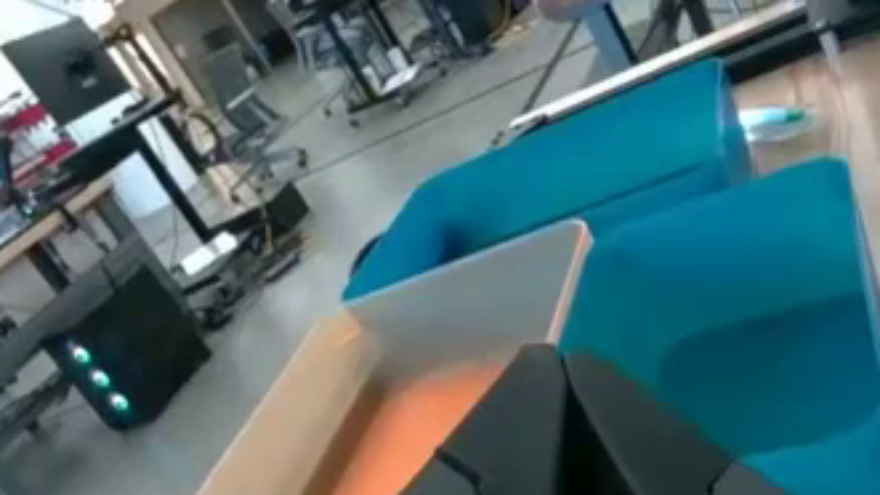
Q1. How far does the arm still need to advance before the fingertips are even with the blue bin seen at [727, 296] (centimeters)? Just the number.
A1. 29.3

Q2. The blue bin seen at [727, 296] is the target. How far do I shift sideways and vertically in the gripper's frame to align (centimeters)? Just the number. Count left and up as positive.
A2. [-10.4, -11.0]

